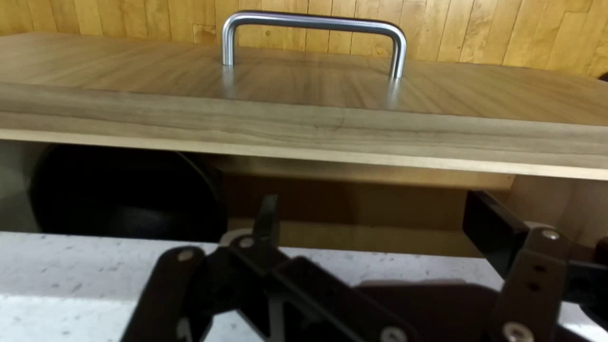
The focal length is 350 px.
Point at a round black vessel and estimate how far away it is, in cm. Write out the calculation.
Location: (128, 194)
Edge pixels: (30, 187), (222, 198)
Size in the image = √((222 − 30)² + (198 − 187)²) = 192 px
Real size ≈ 11.8 cm
Distance from the camera = focal length × real size ÷ size in the image = 350 × 11.8 ÷ 192 = 21.5 cm
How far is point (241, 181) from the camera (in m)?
0.279
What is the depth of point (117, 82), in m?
0.154
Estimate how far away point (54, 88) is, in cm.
14.1
